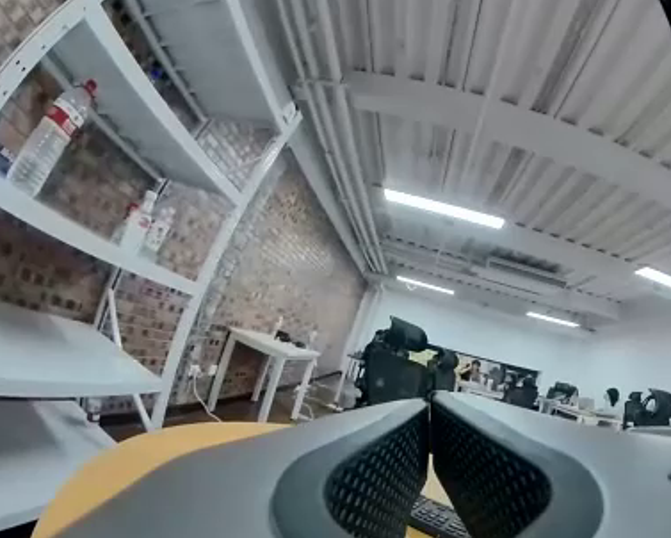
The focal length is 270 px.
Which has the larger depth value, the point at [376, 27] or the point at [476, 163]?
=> point at [476, 163]
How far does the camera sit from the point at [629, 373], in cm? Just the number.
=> 219
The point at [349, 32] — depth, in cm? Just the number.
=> 155
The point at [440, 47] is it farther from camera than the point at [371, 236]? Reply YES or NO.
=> NO
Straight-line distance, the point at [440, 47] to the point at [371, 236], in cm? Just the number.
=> 271
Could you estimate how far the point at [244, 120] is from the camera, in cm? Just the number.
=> 129
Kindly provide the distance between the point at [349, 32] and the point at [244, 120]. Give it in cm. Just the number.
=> 104
